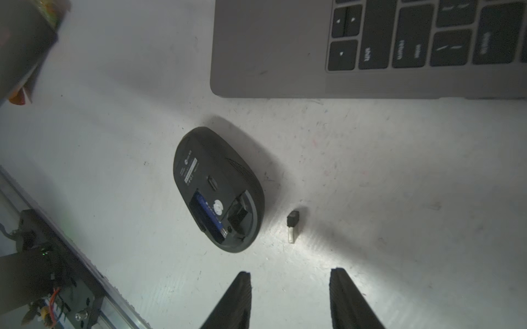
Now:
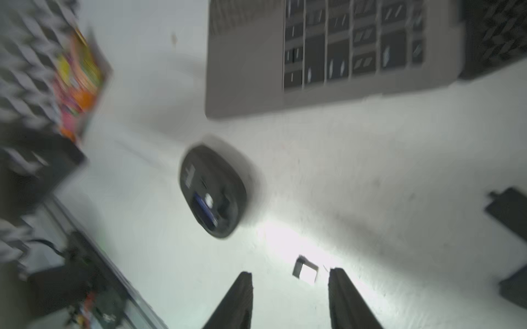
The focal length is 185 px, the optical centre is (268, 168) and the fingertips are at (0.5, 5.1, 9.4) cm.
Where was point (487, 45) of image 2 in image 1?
out of view
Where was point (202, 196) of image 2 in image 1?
[207, 199]
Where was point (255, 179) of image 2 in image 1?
[274, 180]
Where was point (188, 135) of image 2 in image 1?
[184, 110]
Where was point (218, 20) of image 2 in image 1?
out of view
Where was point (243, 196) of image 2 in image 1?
[262, 204]
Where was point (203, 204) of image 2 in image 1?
[207, 207]
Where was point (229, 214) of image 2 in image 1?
[244, 227]
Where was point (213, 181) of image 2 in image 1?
[223, 183]
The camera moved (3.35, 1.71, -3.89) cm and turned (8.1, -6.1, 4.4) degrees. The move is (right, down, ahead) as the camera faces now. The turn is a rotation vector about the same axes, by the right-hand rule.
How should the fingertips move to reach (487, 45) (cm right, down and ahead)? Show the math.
Same point in image 1: out of view, so can't triangulate
Depth by eye ≈ 10.4 cm
Right of the camera ≈ 12.4 cm
Down from the camera ≈ -6.5 cm
From the fingertips = (right, down, depth) − fingertips = (12.4, -6.5, 10.4) − (0.5, 5.1, 9.4) = (11.9, -11.6, 1.0) cm
Is that point where the fingertips would close? no
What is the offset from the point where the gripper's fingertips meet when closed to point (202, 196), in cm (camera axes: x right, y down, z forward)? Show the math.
Same point in image 1: (207, 199)
Lens distortion: small
Corrected for the turn = (207, 199) rotated by (-8.1, 6.1, -4.4) degrees = (230, 229)
Parallax in y = 229 − 196 = 33 px
Pixels from centre = 229 − 168 = 61 px
Depth = (focal length × move down − pixels from centre × move ahead) ÷ parallax = (185 × 1.71 − 61 × (-3.89)) ÷ 33 = (316.35 − (-237.29)) ÷ 33 = 553.64 ÷ 33 = 16.8 cm
Right of the camera = (x − centre x) × depth ÷ focal length = (202 − 268) × 16.8 ÷ 185 = -6.0 cm
Down from the camera = (y − centre y) × depth ÷ focal length = (196 − 168) × 16.8 ÷ 185 = 2.5 cm
From the fingertips = (right, down, depth) − fingertips = (-6.0, 2.5, 16.8) − (0.5, 5.1, 9.4) = (-6.5, -2.6, 7.4) cm
Is that point where the fingertips would close? no
